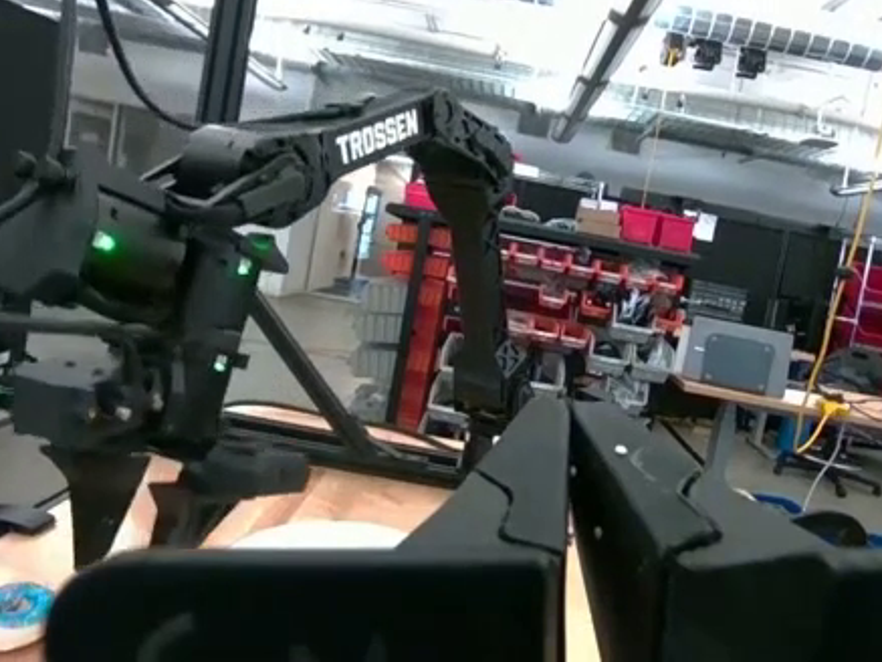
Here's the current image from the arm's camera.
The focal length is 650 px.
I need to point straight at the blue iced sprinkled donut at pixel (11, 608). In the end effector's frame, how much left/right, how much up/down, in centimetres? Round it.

left by 31 centimetres; down by 25 centimetres

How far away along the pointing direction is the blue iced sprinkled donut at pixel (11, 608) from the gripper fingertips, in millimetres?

202 millimetres

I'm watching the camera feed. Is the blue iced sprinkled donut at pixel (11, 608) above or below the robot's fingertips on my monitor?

below

